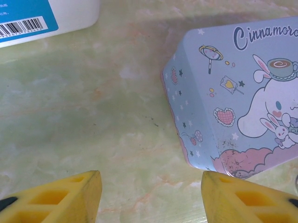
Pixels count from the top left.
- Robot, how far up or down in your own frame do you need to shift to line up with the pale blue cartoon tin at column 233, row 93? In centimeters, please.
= 1.2 up
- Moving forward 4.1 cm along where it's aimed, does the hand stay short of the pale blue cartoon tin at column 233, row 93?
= Yes
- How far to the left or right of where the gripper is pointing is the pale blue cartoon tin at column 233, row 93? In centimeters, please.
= 6.7 right
